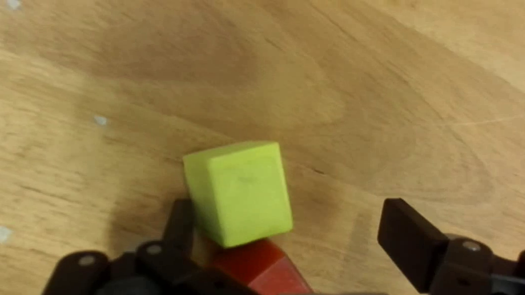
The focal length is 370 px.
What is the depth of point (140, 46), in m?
0.144
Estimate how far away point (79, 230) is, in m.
0.149
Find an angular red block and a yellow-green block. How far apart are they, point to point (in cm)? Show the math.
Angular red block: pixel (255, 262), depth ≈ 14.4 cm
Yellow-green block: pixel (235, 178), depth ≈ 13.2 cm
Gap across the image ≈ 3.4 cm
Depth gap = 14.4 - 13.2 = 1.2 cm
Total distance = sqrt(gap across the image^2 + depth gap^2) = sqrt(3.4^2 + 1.2^2) = 3.6 cm
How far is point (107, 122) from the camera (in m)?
0.146
